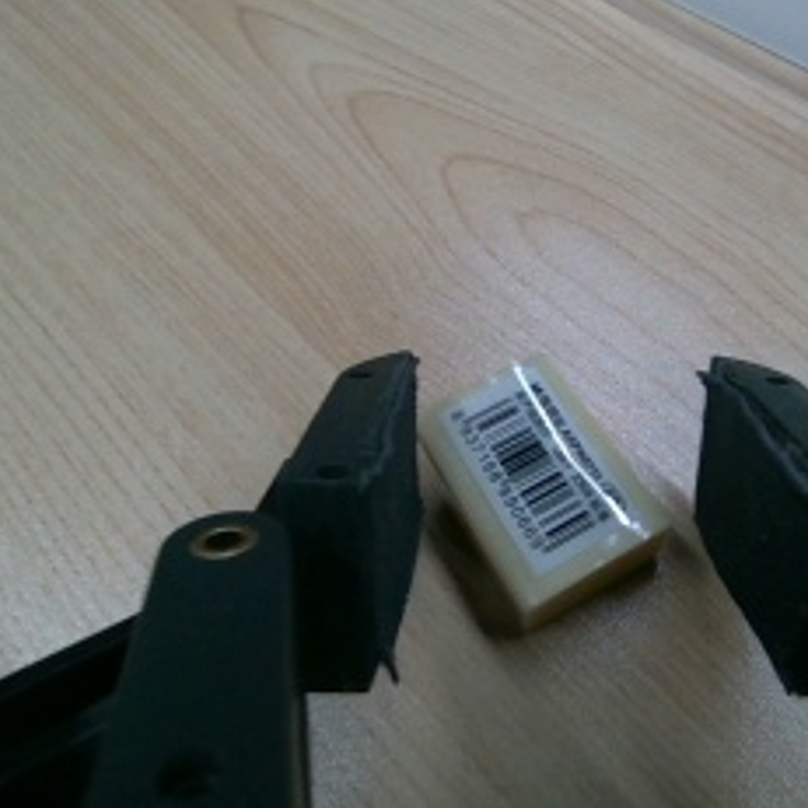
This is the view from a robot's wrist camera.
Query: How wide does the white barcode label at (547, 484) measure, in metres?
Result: 0.016 m
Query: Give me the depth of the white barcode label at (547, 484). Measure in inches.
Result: 4.1 in
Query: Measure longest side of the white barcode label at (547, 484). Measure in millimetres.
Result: 28 mm
